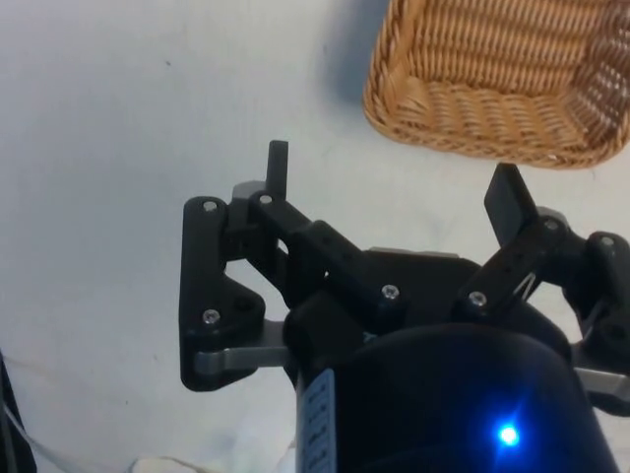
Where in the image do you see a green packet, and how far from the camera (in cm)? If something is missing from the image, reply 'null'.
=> null
Give a pixel on the basket, and its distance along the optical axis in cm. If something is missing from the image, reply 'null'.
=> column 463, row 129, 42.4 centimetres
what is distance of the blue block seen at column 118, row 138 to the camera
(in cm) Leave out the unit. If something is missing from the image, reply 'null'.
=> null
I want to know how far the surface at column 420, row 63 is from the surface at column 124, row 57. (in cm) Leave out the unit.
=> 21.4
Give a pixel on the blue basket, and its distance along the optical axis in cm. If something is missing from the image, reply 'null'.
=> null
